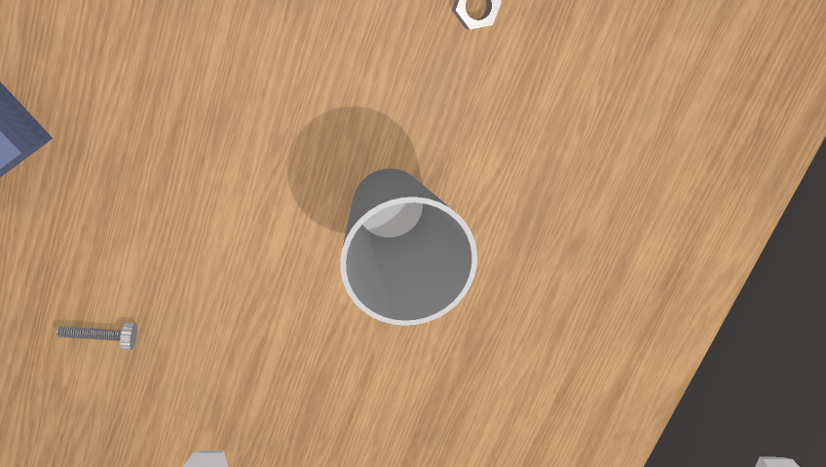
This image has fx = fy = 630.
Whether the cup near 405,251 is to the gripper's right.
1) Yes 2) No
2
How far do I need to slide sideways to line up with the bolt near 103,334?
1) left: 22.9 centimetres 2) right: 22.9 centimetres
1
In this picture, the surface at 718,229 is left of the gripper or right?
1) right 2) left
1
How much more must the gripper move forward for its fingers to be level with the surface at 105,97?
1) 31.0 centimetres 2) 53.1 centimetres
1
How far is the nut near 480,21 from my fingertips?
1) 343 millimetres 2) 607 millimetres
1
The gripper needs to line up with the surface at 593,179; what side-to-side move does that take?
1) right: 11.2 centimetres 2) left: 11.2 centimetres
1
